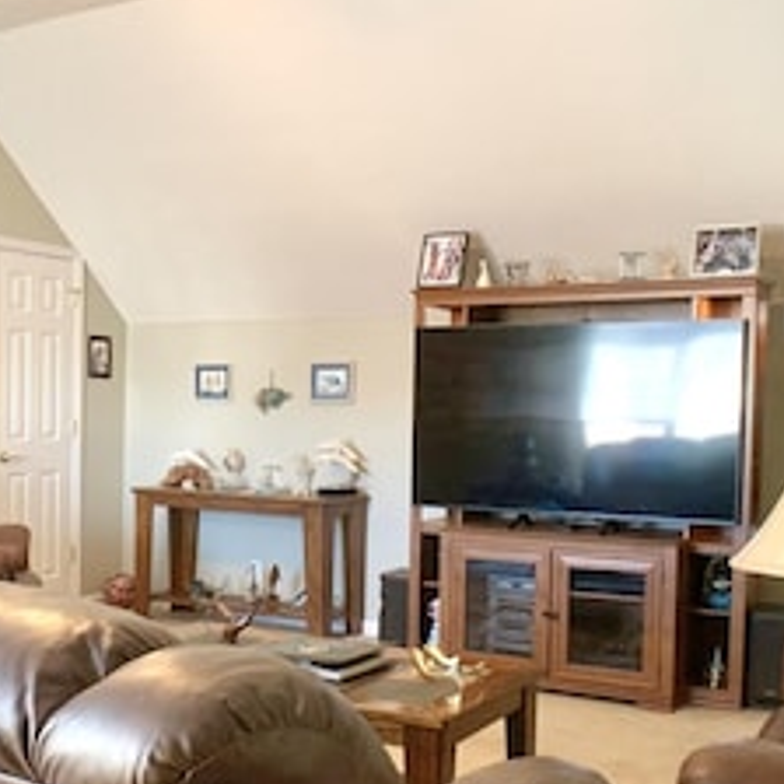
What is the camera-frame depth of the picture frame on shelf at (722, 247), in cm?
499.2
